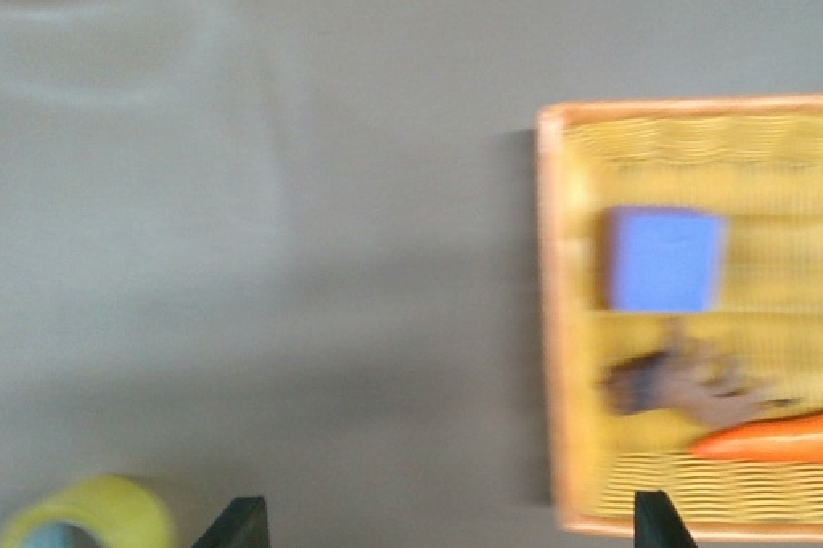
Measuring sideways from the smooth purple cube located at column 664, row 248, which edge of the frame, left or right, could a ruler reach in the shortest distance?
right
Should a person facing the camera turn left to look at the yellow basket located at column 822, row 184?
yes
